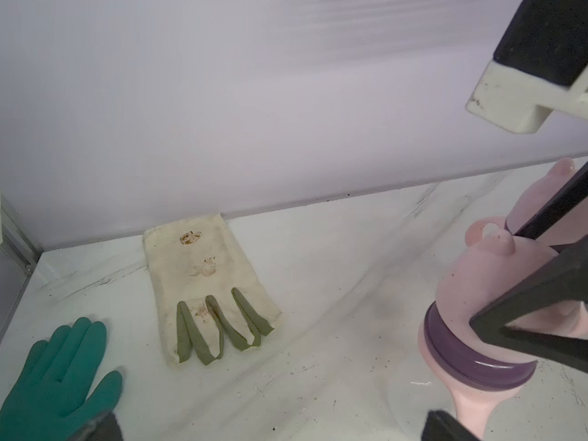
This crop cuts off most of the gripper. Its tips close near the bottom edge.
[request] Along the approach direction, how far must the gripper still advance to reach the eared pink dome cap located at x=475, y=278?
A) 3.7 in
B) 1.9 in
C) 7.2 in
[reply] A) 3.7 in
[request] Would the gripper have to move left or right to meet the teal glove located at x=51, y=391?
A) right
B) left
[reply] B) left
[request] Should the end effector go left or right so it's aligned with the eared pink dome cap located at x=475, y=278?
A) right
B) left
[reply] A) right
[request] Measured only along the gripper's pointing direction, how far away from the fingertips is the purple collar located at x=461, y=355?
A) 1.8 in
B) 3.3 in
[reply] B) 3.3 in
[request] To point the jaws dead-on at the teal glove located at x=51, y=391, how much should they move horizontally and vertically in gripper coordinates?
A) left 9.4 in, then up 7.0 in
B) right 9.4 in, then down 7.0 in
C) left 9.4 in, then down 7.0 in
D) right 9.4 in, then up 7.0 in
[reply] C) left 9.4 in, then down 7.0 in
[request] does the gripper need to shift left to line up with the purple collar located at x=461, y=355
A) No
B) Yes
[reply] A) No
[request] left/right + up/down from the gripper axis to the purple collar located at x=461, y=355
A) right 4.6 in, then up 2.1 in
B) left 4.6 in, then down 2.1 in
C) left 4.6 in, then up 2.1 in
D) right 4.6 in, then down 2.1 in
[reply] D) right 4.6 in, then down 2.1 in
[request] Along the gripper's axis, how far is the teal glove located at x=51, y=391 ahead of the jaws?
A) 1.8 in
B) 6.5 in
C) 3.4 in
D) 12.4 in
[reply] B) 6.5 in
